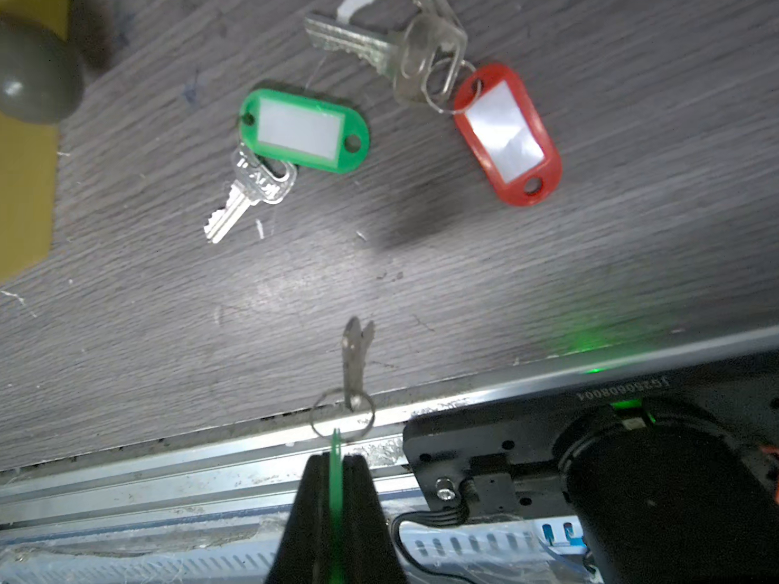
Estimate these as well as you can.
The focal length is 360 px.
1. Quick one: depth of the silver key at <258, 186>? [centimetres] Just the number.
14.5
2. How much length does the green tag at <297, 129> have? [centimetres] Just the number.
4.9
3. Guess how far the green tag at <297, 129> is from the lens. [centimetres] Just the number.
12.9
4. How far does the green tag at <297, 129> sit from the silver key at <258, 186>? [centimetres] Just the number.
2.9
